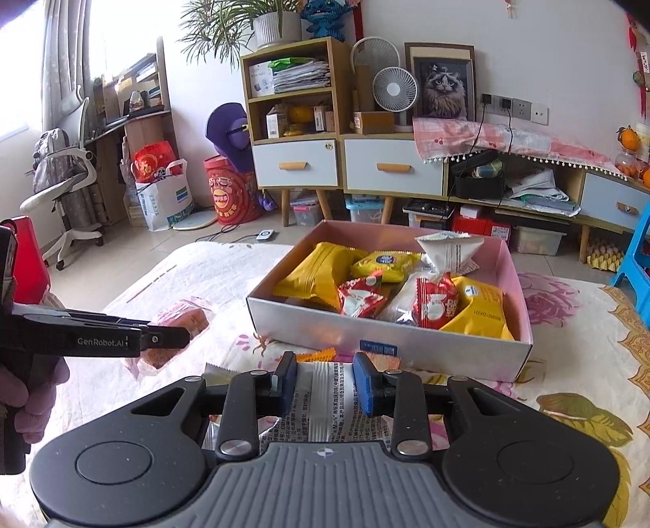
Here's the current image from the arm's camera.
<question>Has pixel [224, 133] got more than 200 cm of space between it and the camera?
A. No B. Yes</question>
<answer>A</answer>
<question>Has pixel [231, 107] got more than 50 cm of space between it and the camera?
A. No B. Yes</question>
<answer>B</answer>
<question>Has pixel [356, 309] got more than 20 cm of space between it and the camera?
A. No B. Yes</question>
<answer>B</answer>
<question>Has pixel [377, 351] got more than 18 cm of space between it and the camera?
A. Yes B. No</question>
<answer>A</answer>
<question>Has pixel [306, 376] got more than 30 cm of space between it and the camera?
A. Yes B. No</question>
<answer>B</answer>
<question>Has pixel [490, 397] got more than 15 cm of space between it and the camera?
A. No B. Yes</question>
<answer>A</answer>
